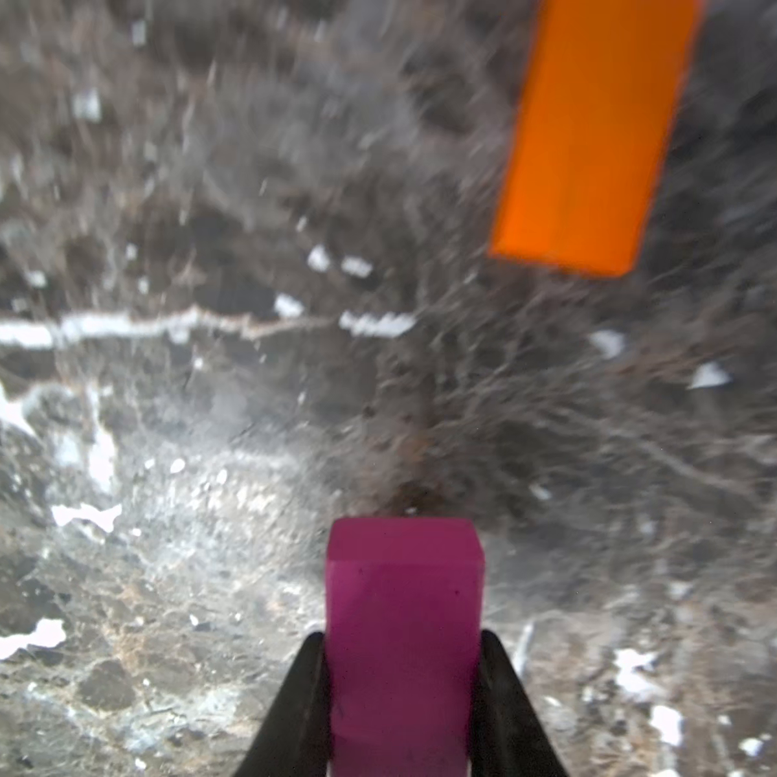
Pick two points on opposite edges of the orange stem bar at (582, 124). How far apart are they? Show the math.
Actual size ~ 3.1 cm
Edge pixels: (518, 111), (668, 143)
Size in the image = sqrt((668 - 518)**2 + (143 - 111)**2) = 153 px
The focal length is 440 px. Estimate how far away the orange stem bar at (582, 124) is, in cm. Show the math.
Distance = focal length * actual size / size in the image = 440 * 3.1 / 153 = 8.9 cm
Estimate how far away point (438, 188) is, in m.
0.103
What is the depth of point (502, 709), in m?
0.070
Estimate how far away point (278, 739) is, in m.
0.065
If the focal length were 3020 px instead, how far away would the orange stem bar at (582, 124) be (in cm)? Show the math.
Distance = focal length * actual size / size in the image = 3020 * 3.1 / 153 = 61.2 cm
